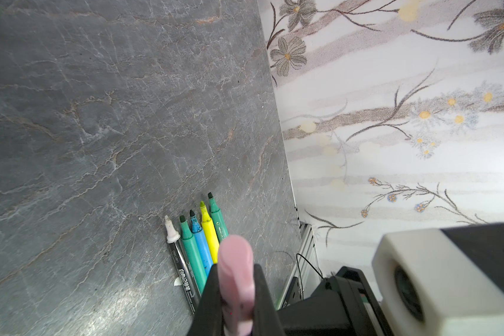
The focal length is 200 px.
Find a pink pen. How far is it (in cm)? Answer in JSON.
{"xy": [236, 251], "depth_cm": 6.5}
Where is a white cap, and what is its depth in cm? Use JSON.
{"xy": [172, 237], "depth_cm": 21.2}
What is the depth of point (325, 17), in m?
0.515
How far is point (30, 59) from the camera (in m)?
0.142
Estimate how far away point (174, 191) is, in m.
0.234
